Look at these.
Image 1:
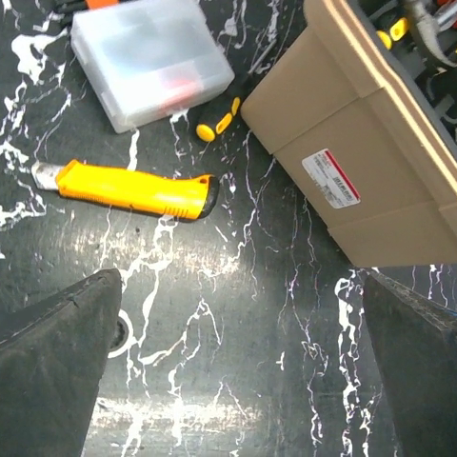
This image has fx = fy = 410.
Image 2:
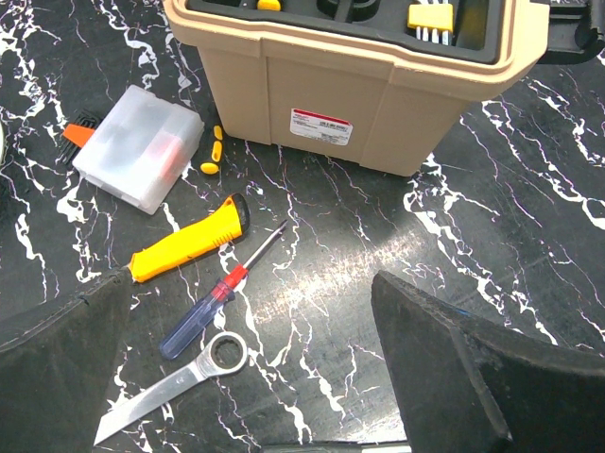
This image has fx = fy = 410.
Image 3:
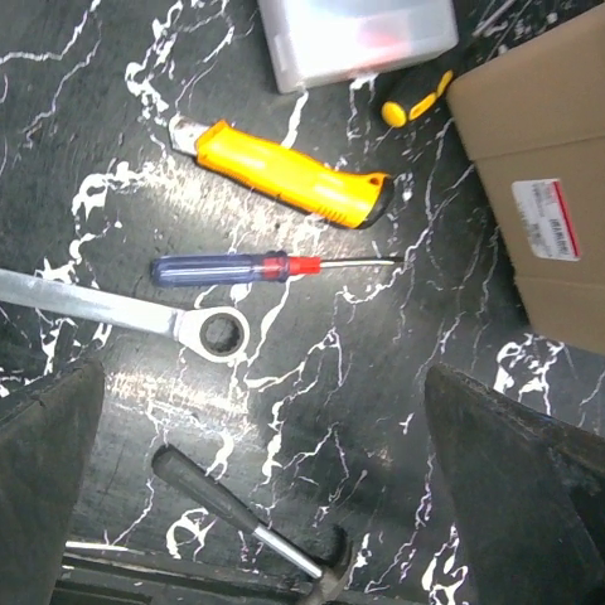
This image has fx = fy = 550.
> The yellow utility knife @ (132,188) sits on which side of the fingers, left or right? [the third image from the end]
Left
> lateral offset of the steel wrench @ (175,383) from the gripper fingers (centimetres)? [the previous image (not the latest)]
Left: 6.7 cm
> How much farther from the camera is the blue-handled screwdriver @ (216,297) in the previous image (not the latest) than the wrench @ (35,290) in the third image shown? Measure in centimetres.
5.6 cm
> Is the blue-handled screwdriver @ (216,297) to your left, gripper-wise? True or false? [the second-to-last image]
True
